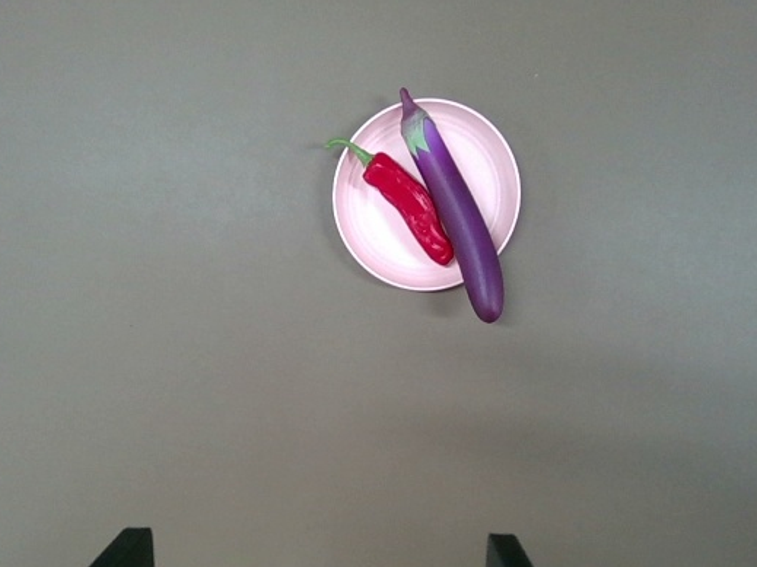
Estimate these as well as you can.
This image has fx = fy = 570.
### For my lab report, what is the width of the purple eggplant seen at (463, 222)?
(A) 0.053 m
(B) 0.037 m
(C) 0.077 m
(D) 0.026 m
B

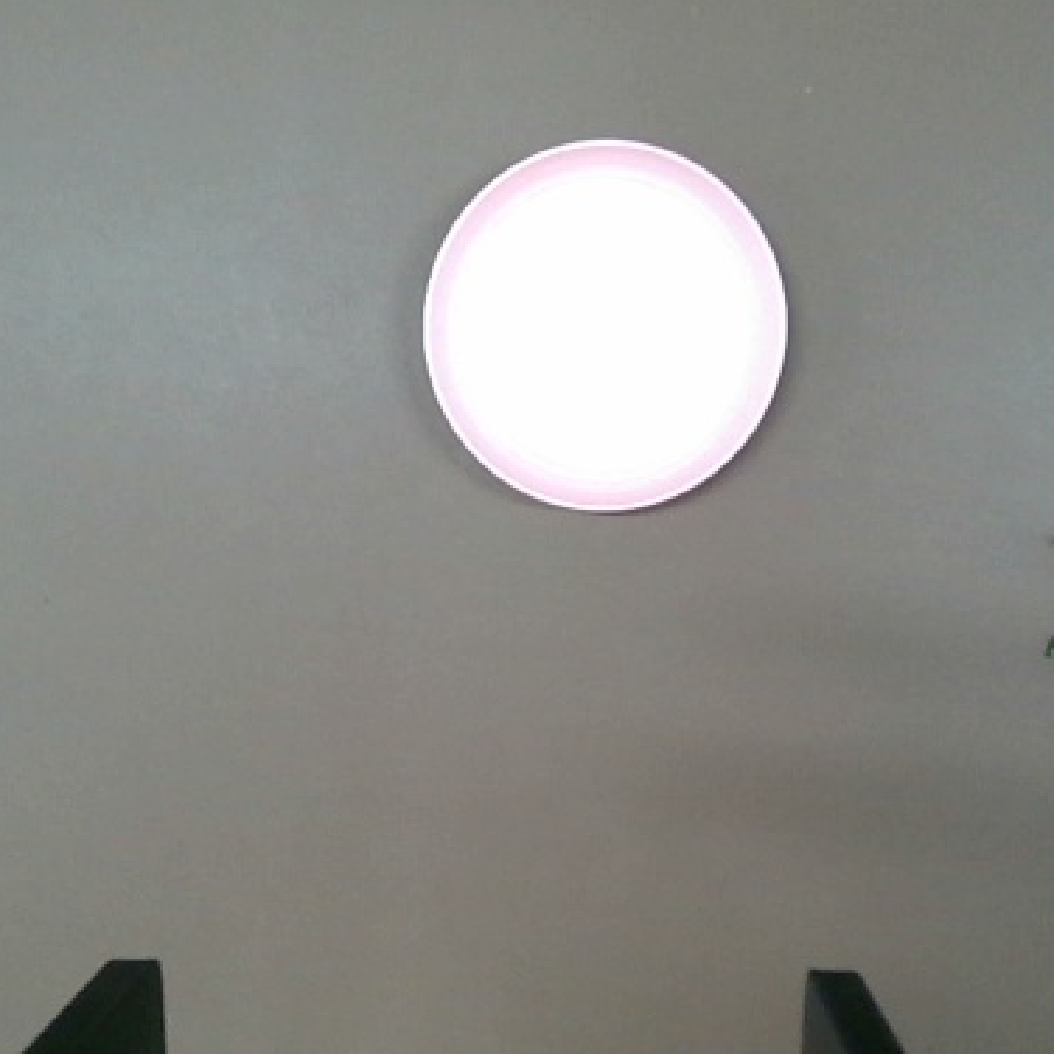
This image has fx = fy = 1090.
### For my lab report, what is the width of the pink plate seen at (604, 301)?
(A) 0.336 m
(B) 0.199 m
B

